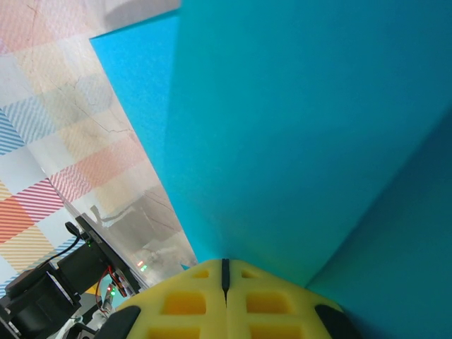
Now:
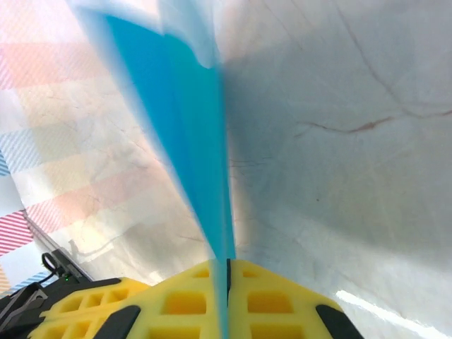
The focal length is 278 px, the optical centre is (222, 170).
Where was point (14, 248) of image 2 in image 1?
[49, 214]
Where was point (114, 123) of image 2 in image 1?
[59, 79]
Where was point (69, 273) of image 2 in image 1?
[91, 239]
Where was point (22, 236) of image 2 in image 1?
[54, 202]
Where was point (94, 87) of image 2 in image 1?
[26, 32]
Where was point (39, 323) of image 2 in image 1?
out of view
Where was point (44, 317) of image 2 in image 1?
out of view
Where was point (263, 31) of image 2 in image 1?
out of view
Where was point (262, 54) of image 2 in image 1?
out of view
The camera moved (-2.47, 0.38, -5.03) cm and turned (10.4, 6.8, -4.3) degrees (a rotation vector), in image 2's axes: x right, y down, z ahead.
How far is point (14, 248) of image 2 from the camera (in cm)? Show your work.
Match in image 1: (49, 214)
Lens distortion: small
Corrected for the turn = (49, 214) rotated by (-10.4, -6.8, 4.3) degrees = (-16, 258)
Disparity in x = -16 - 14 = -30 px
Pixels from centre = -16 - 222 = -238 px
Depth = (focal length * move right - pixels from centre * move ahead) / disparity = (278 * (-2.47) - (-238) * (-5.03)) / (-30) = (-686.66 - 1197.14) / (-30) = -1883.8 / (-30) = 62.8 cm
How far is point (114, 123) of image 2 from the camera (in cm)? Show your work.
Match in image 1: (59, 79)
Lens distortion: small
Corrected for the turn = (59, 79) rotated by (-10.4, -6.8, 4.3) degrees = (26, 114)
Disparity in x = 26 - 114 = -88 px
Pixels from centre = 26 - 222 = -196 px
Depth = (focal length * move right - pixels from centre * move ahead) / disparity = (278 * (-2.47) - (-196) * (-5.03)) / (-88) = (-686.66 - 985.88) / (-88) = -1672.54 / (-88) = 19.0 cm
